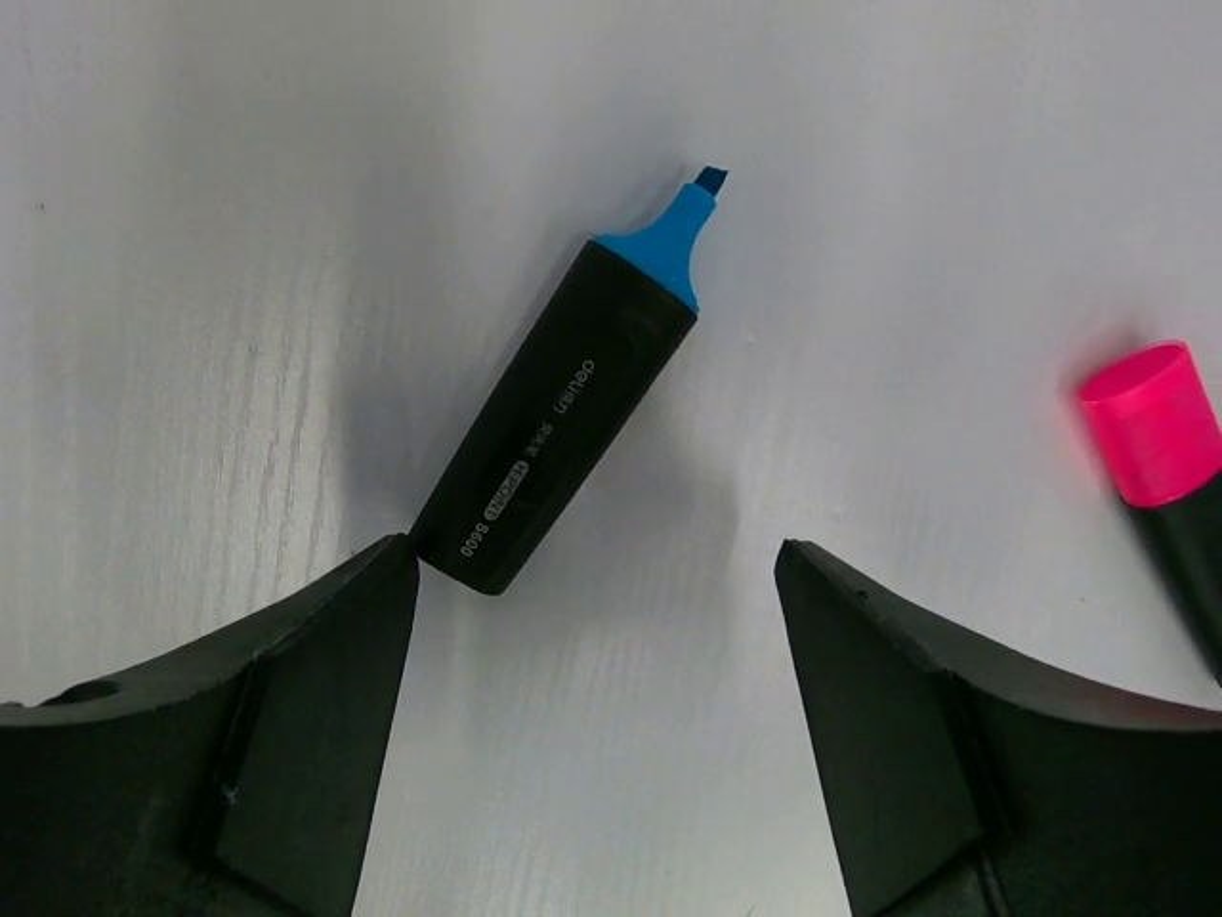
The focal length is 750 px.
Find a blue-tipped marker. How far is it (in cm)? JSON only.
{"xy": [558, 430], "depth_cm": 14.7}
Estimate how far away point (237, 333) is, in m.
0.148
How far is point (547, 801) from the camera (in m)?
0.180
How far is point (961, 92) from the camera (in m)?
0.167
